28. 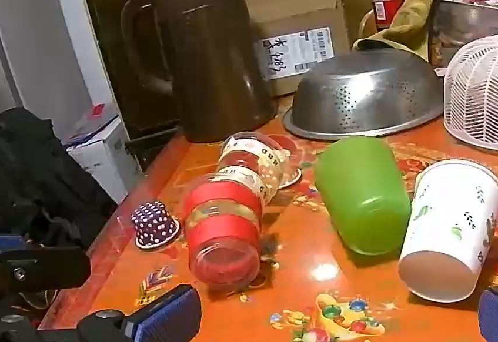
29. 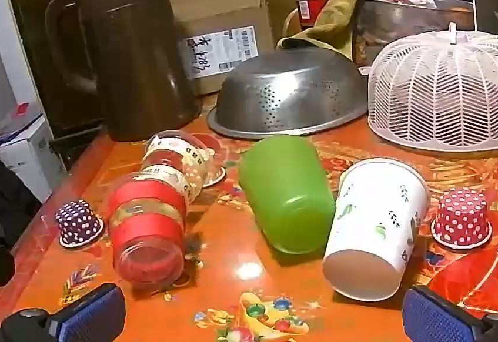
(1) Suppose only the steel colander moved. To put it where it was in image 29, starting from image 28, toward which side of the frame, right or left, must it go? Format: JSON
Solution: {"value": "left"}
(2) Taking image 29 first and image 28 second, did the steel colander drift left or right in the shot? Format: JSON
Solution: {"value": "right"}
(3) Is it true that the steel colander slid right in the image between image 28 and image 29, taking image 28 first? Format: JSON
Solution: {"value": "no"}
